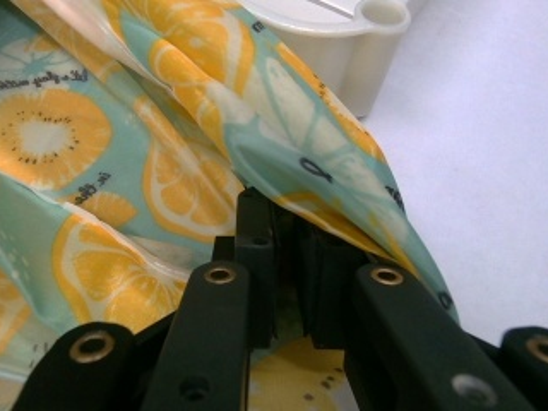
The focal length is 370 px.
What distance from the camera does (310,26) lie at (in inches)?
4.19

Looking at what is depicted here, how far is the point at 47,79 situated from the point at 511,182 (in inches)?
6.60

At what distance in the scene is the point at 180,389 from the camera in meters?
0.047

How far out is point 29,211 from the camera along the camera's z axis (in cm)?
8.9

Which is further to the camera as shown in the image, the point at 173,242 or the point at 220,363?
the point at 173,242

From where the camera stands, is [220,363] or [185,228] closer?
[220,363]

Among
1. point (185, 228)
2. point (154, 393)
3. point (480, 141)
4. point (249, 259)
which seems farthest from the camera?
point (480, 141)

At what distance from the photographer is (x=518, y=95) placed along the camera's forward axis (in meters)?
0.155

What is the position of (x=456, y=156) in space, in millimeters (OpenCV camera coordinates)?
(64, -17, 136)

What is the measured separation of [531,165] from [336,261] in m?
0.102

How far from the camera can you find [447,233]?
12.0 cm

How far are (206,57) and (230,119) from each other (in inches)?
0.64

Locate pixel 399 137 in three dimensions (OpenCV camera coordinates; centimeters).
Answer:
(4.5, -2.5, 13.9)

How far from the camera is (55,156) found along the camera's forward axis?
0.105 m

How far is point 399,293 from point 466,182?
8.1cm

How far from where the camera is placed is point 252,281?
74 millimetres

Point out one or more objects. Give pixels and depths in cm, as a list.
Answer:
- tray (367,35): 10.9 cm
- bag (170,172): 10.3 cm

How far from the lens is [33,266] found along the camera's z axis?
8.4cm
